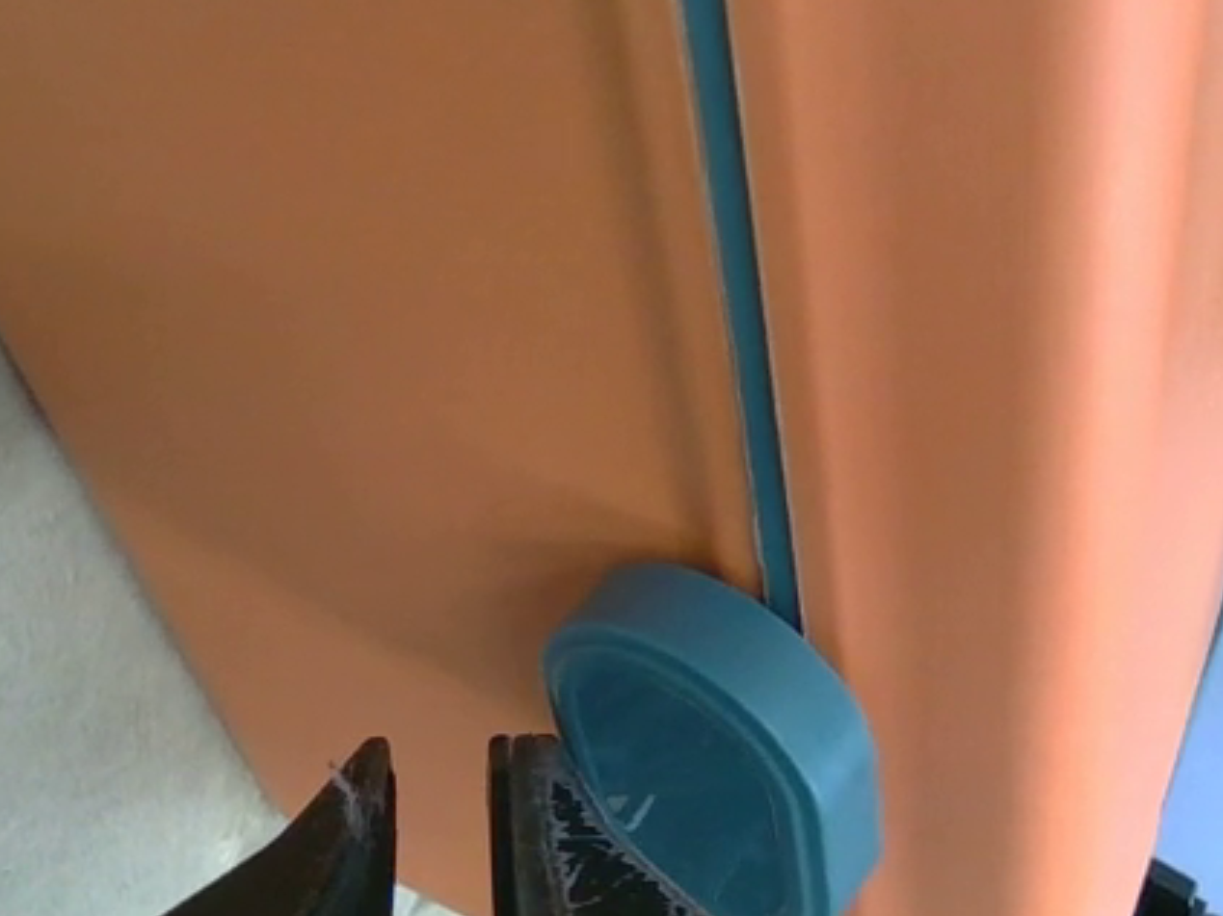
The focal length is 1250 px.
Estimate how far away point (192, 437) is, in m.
0.17
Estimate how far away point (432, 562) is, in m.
0.16
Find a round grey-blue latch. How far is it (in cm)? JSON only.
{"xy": [712, 752], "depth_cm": 13.3}
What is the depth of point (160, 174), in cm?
14.0
